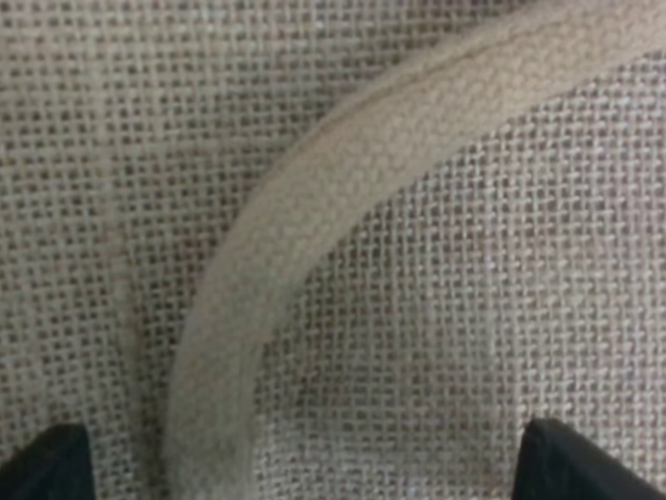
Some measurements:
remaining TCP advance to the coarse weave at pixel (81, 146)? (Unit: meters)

0.019 meters.

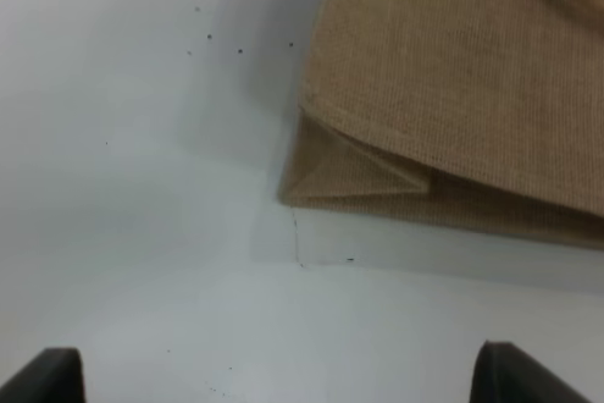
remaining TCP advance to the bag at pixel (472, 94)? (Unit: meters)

0.291 meters.

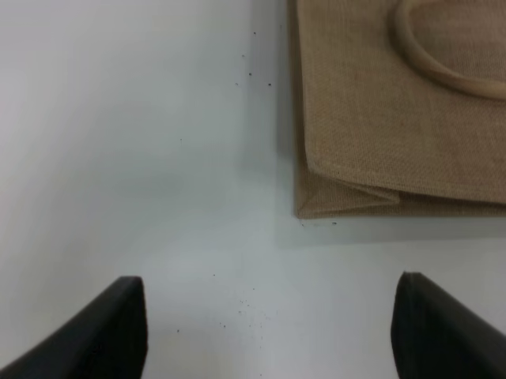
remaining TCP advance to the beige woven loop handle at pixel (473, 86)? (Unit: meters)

0.326 meters.

